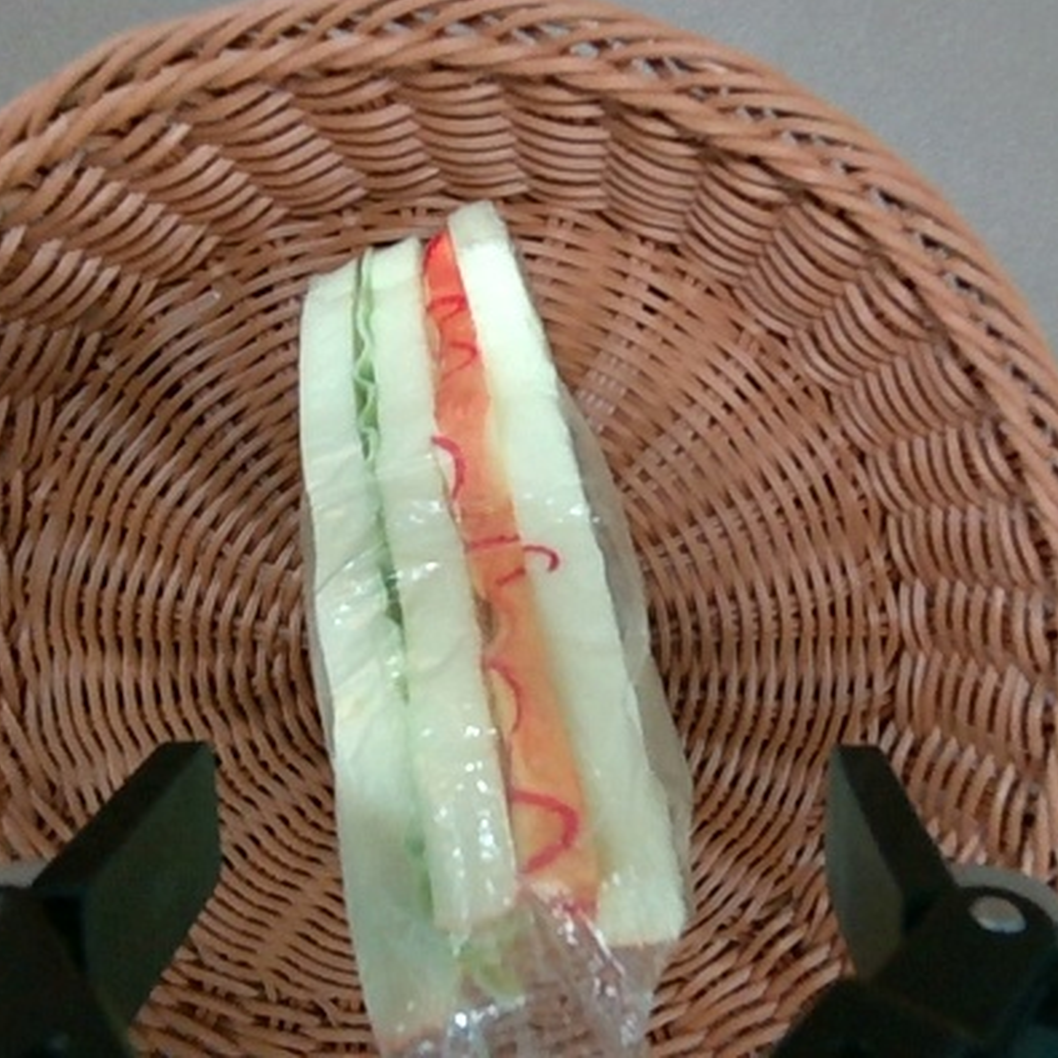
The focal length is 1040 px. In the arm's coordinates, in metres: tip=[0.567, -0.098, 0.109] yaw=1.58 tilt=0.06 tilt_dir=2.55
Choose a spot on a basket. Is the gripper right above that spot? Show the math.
Basket: at (25, 569)
Where the gripper would land: (530, 761)
Offset right in the image ≈ -0.127 m
Offset up in the image ≈ 0.008 m
Image right, in the arm's axes = (cos(yaw), sin(yaw)) = (cos(1.58), sin(1.58)) = (-0.009, 1.000)
Image up, in the arm's axes = (-sin(yaw), cos(yaw)) = (-1.000, -0.009)
Move = offset right × image right + offset up × image up = -0.127 × (-0.009, 1.000) + 0.008 × (-1.000, -0.009) = (-0.007, -0.127) m
New position = tip + move = (0.567, -0.098) + (-0.007, -0.127) = (0.560, -0.225) m
Length of the move = √((-0.007)² + (-0.127)²) = 0.127 m
Lined up (within 0.02 m)? 0.127 ≥ 0.02, so no
